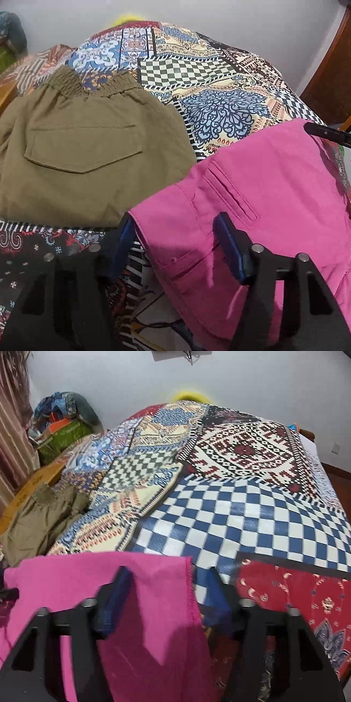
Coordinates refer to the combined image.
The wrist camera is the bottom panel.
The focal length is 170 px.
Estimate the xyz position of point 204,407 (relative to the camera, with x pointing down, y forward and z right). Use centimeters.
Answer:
(-40.0, 45.4, 10.2)

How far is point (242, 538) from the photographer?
145mm

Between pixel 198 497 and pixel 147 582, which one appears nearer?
pixel 147 582

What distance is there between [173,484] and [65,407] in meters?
1.560

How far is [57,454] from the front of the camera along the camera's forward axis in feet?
3.739

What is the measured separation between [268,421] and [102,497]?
0.432 m

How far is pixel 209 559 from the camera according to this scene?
135mm

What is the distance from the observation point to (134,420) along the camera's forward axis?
45.5 cm

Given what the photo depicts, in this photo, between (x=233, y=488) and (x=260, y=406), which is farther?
(x=260, y=406)

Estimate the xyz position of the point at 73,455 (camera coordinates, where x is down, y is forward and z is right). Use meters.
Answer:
(-0.389, 0.722, -0.543)

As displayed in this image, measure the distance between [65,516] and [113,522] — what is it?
6.45 inches

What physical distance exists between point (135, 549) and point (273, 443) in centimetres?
30.2

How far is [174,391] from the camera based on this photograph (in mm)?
958

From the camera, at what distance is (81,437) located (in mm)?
1240

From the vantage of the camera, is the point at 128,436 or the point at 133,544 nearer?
the point at 133,544

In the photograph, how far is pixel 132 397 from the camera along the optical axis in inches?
41.44

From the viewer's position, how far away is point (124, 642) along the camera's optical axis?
0.084 metres

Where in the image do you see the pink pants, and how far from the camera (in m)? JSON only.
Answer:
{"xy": [106, 575], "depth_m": 0.117}
